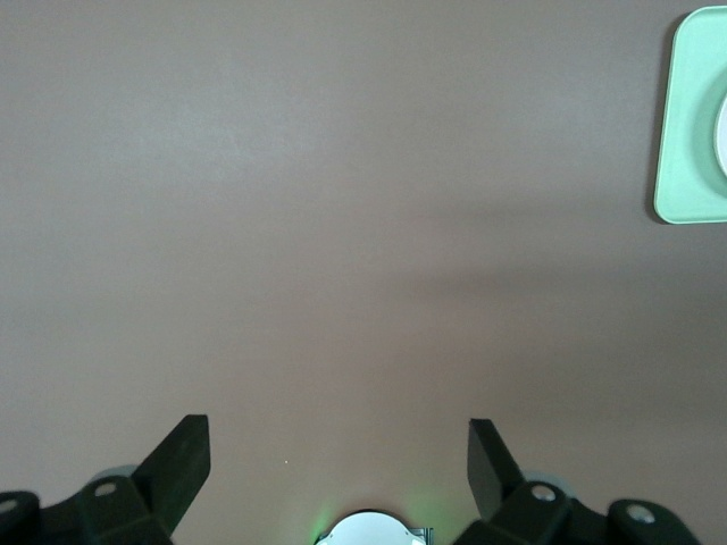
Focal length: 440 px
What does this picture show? A mostly bare greyish-beige surface is seen from above, with black gripper fingers and a white rounded part at the bottom edge and part of a mint green tray-like object in the upper right.
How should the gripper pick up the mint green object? Move over until the whole object is in view, then grip it gently by an edge and keep it level.
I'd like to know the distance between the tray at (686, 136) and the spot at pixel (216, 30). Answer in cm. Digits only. 62.6
